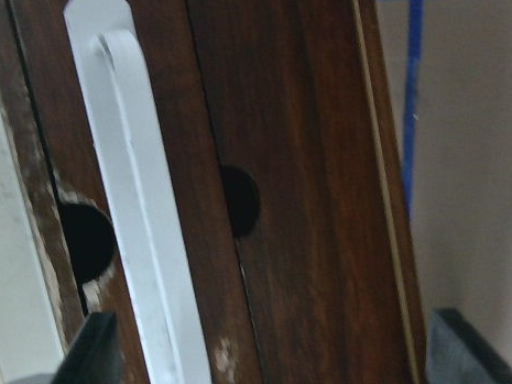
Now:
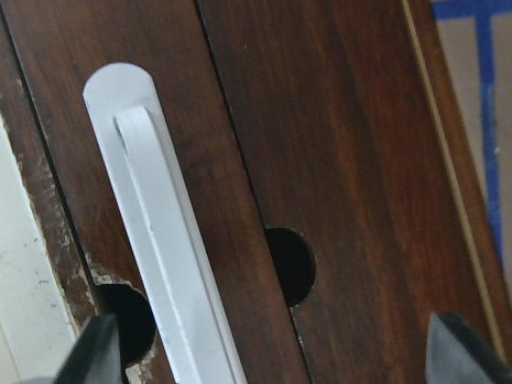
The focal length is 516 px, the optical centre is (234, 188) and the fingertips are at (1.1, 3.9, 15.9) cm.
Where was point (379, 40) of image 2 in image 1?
[328, 8]
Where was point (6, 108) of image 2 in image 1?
out of view
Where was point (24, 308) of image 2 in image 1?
out of view
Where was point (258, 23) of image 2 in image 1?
out of view
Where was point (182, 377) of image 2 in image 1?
[138, 297]
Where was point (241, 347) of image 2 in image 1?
[193, 274]
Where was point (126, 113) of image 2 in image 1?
[113, 34]
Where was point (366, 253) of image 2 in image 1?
[303, 198]
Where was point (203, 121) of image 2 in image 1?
[173, 57]
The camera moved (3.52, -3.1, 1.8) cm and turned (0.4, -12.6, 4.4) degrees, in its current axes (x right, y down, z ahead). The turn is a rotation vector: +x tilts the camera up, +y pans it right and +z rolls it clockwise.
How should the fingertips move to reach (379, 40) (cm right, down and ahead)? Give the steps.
Match in image 1: (328, 8)
Lens distortion: small
With the camera's turn undone = (328, 8) rotated by (-0.4, 12.6, -4.4) degrees = (436, -11)
Disparity in x = 436 - 379 = 57 px
Pixels from centre = 436 - 234 = 202 px
Depth = (focal length * move right - pixels from centre * move ahead) / disparity = (516 * 3.52 - 202 * 1.8) / 57 = (1816.32 - 363.6) / 57 = 1452.72 / 57 = 25.5 cm
Right of the camera = (x - centre x) * depth / focal length = (379 - 234) * 25.5 / 516 = 7.2 cm
Down from the camera = (y - centre y) * depth / focal length = (40 - 188) * 25.5 / 516 = -7.3 cm
Offset = (right, down, depth) - fingertips = (7.2, -7.3, 25.5) - (1.1, 3.9, 15.9) = (6.1, -11.2, 9.6) cm
Between the fingers? no
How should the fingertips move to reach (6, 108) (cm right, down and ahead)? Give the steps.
Match in image 1: out of view, so can't triangulate
Depth by eye ~ 21.7 cm
Right of the camera = (x - centre x) * depth / focal length = (6 - 234) * 21.7 / 516 = -9.6 cm
Down from the camera = (y - centre y) * depth / focal length = (108 - 188) * 21.7 / 516 = -3.4 cm
Offset = (right, down, depth) - fingertips = (-9.6, -3.4, 21.7) - (1.1, 3.9, 15.9) = (-10.7, -7.3, 5.8) cm
Between the fingers? no
